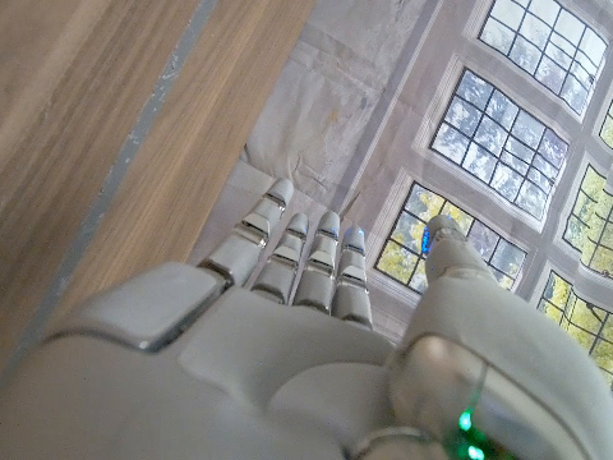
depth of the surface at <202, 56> 273 mm
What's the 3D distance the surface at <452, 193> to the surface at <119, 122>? 499 mm
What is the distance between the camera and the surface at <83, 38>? 164 mm
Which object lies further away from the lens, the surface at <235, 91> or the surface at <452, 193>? the surface at <452, 193>
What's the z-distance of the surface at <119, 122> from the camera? 214 mm
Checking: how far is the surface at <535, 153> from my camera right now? 532 mm
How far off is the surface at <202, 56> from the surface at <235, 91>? 104 mm
